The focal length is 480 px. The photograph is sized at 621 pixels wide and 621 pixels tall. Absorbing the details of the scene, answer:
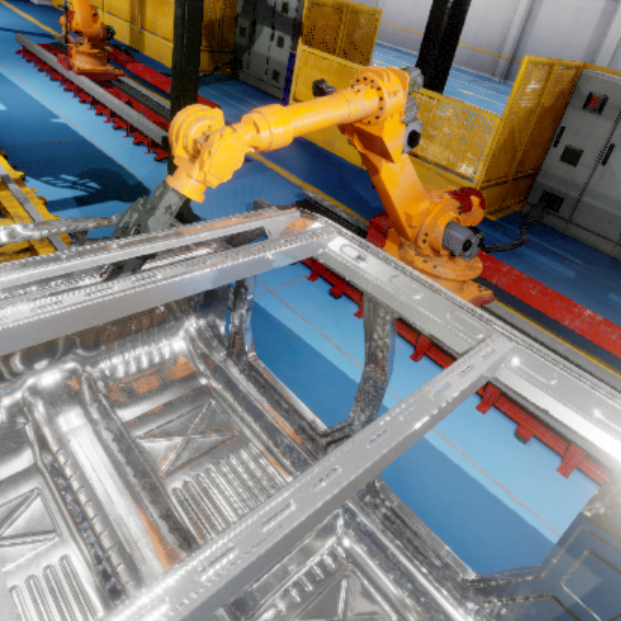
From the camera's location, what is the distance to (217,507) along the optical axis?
2.46 m

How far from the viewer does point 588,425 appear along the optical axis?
1.16 metres

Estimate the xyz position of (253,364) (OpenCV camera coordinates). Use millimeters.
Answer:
(-313, 281, 2816)

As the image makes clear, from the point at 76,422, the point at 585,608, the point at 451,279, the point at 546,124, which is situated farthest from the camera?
the point at 546,124

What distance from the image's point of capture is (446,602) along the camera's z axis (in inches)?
84.9

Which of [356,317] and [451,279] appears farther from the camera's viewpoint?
[356,317]

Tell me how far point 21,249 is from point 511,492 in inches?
162

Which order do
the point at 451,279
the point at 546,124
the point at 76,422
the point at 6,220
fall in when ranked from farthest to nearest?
1. the point at 546,124
2. the point at 6,220
3. the point at 451,279
4. the point at 76,422

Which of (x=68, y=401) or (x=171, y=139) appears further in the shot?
(x=68, y=401)

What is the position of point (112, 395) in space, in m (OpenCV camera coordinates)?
(-1.08, 0.44, 2.78)

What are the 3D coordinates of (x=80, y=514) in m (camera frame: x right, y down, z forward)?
(-0.98, 0.85, 2.27)

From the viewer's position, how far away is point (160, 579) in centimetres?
72

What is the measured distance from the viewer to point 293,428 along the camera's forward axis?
2693 millimetres

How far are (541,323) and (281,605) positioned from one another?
12.5ft

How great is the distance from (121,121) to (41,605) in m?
6.68

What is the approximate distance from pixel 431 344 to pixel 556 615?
2383 mm

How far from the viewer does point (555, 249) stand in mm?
6415

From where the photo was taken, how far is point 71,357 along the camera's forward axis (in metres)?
2.66

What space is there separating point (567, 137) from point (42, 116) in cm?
759

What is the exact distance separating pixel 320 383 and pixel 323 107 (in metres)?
2.15

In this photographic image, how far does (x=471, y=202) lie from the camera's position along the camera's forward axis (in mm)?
3922

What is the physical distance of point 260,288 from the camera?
4.48 m

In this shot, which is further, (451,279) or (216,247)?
(451,279)
